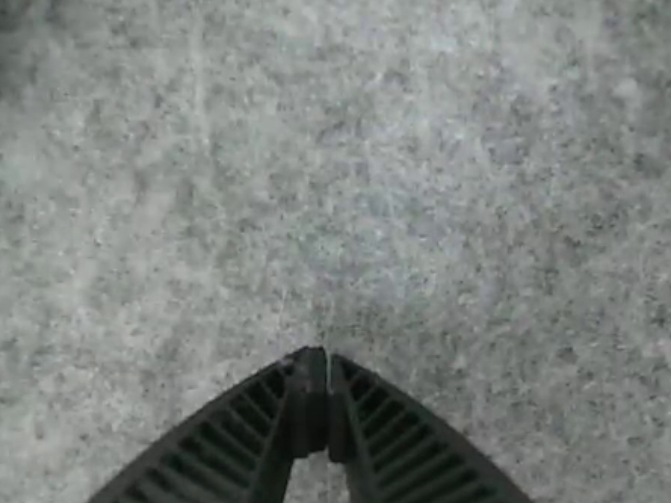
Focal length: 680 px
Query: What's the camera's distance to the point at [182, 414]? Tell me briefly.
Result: Roughly 13.7 cm.
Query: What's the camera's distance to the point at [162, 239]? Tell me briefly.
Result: Roughly 14.1 cm.
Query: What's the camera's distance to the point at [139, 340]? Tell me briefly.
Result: Roughly 13.9 cm.
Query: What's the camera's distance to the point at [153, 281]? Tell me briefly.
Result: Roughly 14.0 cm.
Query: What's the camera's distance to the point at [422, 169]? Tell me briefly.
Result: Roughly 14.0 cm.
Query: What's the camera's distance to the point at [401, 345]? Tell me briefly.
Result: Roughly 13.7 cm.
